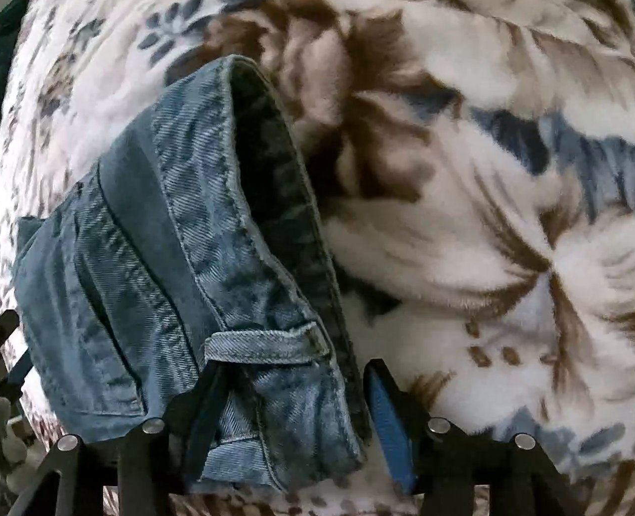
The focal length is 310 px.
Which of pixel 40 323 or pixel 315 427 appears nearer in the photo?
pixel 315 427

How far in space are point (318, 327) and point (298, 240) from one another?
27 mm

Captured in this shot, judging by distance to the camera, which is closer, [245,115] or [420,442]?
[420,442]

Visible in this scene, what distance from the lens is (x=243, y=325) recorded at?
0.299 feet

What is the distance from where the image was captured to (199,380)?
0.09 metres

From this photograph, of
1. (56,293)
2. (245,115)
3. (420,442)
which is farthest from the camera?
(56,293)

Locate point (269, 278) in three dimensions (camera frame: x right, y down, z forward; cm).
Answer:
(-1.3, 0.5, 8.3)

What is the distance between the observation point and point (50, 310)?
0.12m

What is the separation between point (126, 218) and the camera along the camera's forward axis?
0.335 ft

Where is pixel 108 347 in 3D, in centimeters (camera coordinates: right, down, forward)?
(-9.7, 4.0, 11.4)

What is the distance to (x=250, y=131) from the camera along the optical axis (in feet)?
0.30

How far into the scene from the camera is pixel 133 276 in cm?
10.4

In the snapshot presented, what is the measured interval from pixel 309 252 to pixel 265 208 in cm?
1.9

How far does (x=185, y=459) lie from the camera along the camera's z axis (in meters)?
0.06

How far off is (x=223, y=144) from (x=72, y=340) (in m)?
0.14

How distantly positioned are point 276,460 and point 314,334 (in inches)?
2.22

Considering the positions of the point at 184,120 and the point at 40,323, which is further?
the point at 40,323

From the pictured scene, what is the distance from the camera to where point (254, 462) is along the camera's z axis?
0.10 m

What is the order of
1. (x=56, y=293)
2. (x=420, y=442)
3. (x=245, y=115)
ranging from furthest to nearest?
1. (x=56, y=293)
2. (x=245, y=115)
3. (x=420, y=442)

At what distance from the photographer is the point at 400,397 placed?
8.5 centimetres

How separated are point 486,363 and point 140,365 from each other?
13.9 centimetres

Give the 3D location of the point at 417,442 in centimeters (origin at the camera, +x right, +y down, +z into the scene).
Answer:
(2.6, 4.6, 6.5)

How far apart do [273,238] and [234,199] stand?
20mm
